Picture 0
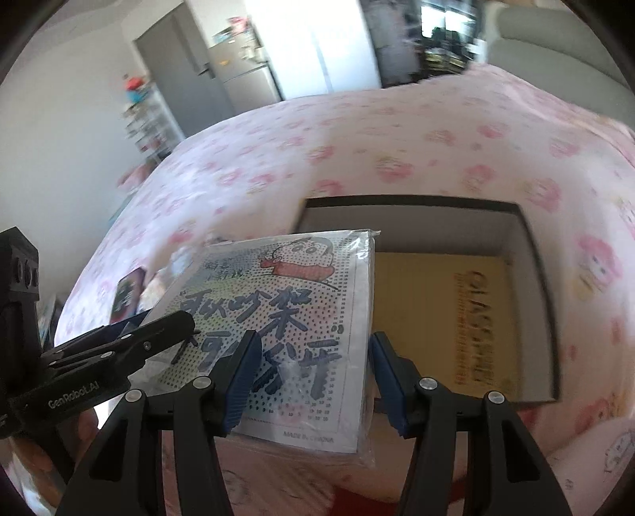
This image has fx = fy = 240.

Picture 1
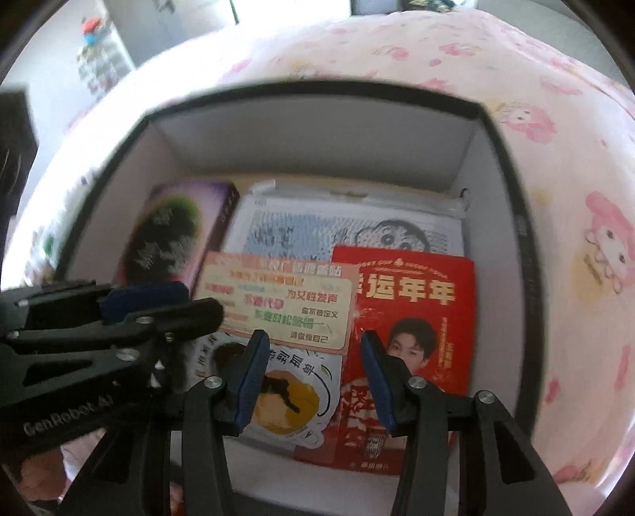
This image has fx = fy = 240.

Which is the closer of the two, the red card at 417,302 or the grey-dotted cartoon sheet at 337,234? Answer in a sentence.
Between the red card at 417,302 and the grey-dotted cartoon sheet at 337,234, the one that comes first in depth is the red card.
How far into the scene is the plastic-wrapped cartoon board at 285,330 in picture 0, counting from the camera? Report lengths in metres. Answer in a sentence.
The image puts the plastic-wrapped cartoon board at 285,330 in picture 0 at a depth of 0.127 m.
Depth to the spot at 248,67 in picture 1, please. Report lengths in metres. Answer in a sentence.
The spot at 248,67 in picture 1 is at a depth of 0.330 m.
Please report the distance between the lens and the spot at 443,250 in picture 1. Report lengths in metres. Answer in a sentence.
The range from the camera to the spot at 443,250 in picture 1 is 0.143 m.
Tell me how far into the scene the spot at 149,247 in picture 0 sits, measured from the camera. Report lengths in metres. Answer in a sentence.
The image puts the spot at 149,247 in picture 0 at a depth of 0.559 m.
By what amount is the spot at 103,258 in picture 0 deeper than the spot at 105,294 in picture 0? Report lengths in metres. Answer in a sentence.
The front-to-back separation from the spot at 105,294 in picture 0 back to the spot at 103,258 in picture 0 is 0.152 m.
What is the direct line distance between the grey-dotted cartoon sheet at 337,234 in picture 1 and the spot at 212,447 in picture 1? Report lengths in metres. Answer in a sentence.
The 3D distance between the grey-dotted cartoon sheet at 337,234 in picture 1 and the spot at 212,447 in picture 1 comes to 0.138 m.
